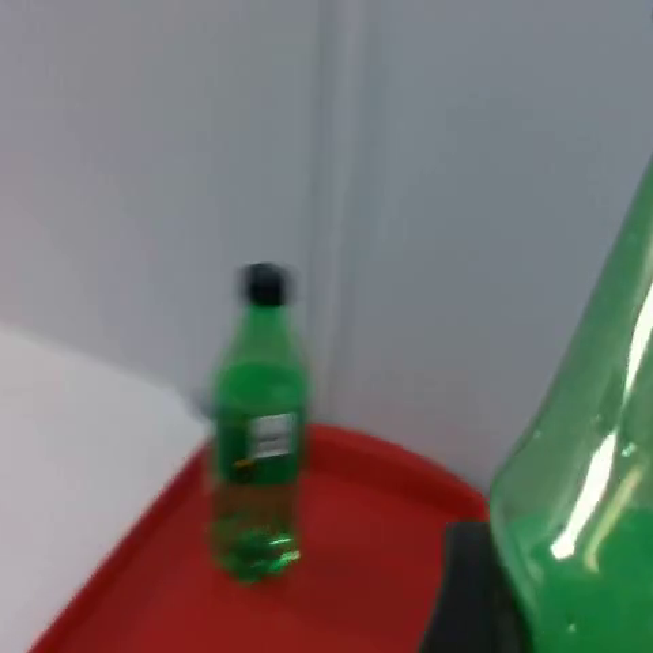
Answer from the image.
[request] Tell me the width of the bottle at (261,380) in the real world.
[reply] I'd estimate 60 millimeters.
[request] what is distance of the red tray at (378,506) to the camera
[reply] That's 685 millimeters.
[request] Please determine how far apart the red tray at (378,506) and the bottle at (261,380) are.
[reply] That's roughly 218 millimeters.
